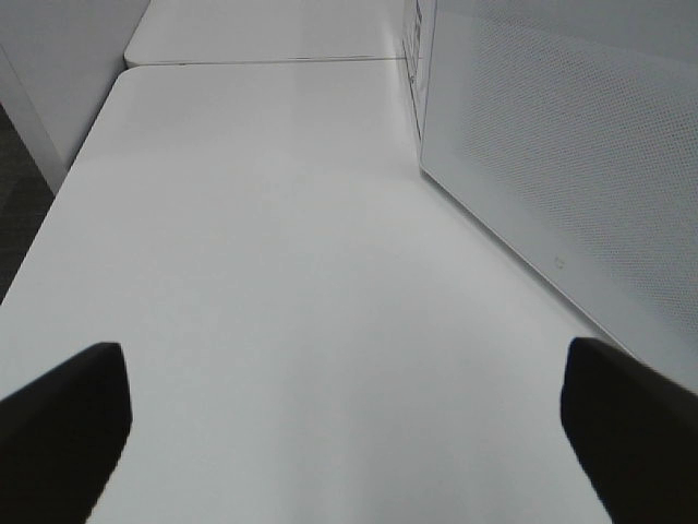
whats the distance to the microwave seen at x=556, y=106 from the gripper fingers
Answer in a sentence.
The separation between the fingertips and the microwave seen at x=556, y=106 measures 10 inches.

